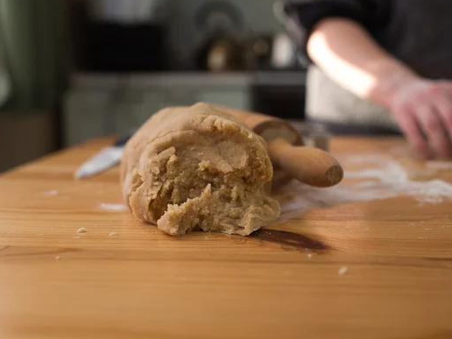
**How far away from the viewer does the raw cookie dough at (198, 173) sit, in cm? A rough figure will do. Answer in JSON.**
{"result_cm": 64}

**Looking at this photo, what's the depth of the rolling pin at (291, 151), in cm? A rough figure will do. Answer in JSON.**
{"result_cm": 70}

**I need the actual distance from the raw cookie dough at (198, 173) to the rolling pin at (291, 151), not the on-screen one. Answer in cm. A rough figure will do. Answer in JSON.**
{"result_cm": 10}

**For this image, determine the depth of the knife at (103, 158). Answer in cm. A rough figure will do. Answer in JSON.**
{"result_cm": 86}

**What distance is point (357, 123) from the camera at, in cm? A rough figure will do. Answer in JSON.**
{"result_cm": 121}

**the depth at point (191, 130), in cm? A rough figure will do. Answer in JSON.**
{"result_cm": 64}

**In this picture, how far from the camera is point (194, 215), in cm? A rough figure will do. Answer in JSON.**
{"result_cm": 63}

